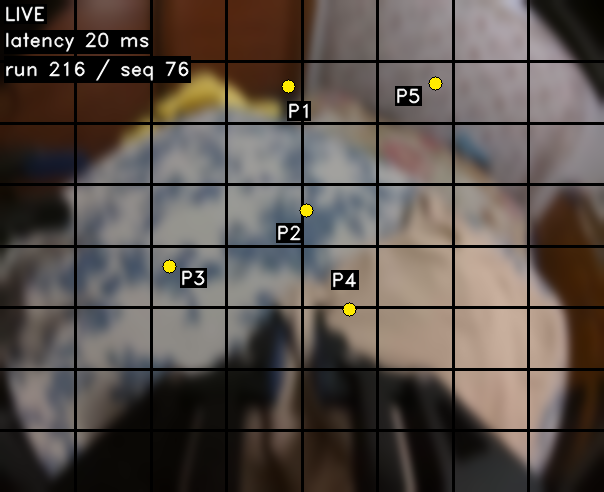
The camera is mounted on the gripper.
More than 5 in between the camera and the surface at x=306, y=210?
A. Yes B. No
A
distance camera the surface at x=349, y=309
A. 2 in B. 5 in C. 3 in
B
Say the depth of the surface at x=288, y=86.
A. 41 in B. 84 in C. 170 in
A
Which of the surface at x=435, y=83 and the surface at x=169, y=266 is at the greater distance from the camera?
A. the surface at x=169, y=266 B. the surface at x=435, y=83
B
